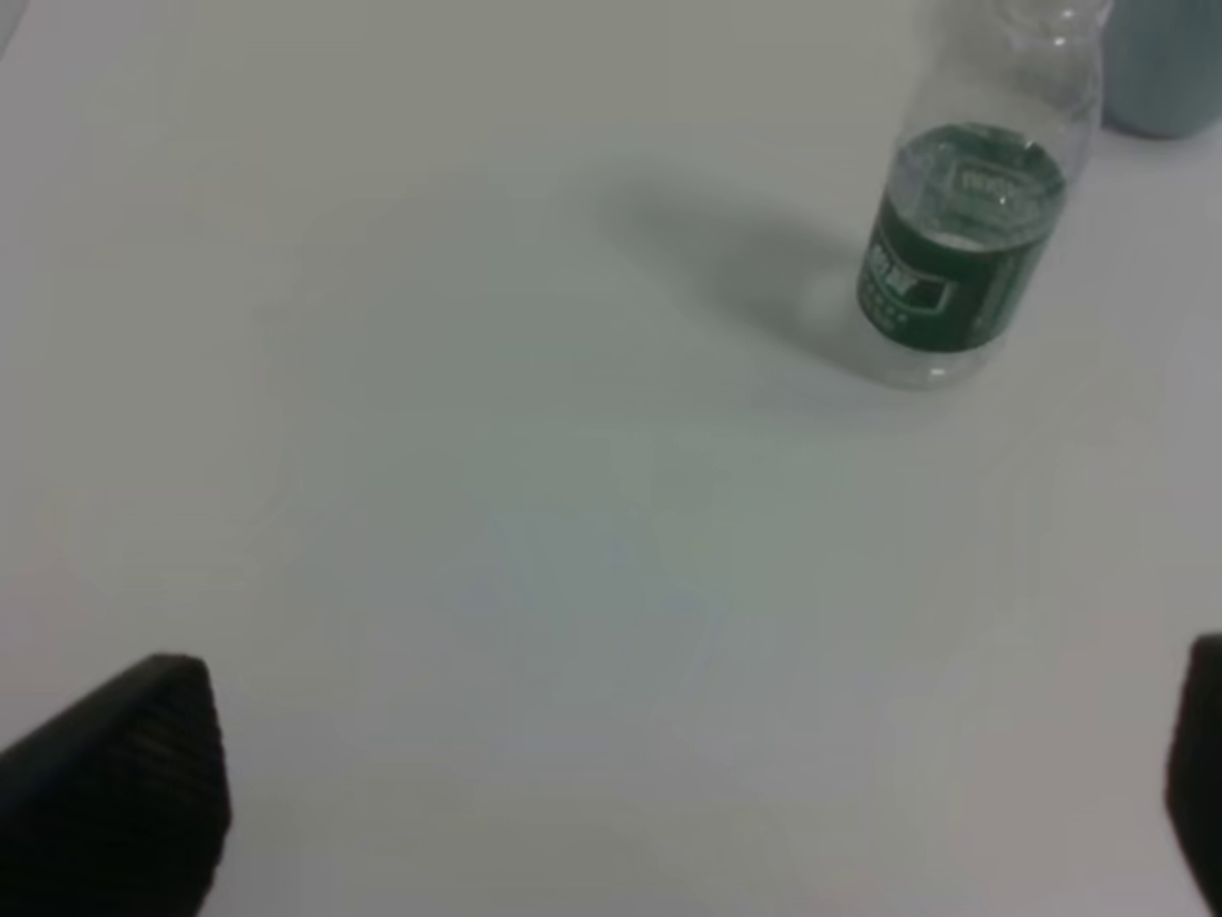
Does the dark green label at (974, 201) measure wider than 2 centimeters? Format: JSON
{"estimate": true}
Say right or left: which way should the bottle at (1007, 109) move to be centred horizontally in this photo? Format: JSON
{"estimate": "left"}
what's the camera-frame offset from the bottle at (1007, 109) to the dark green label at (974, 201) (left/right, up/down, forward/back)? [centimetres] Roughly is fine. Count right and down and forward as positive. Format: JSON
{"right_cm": 0, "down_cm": 2, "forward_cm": 2}
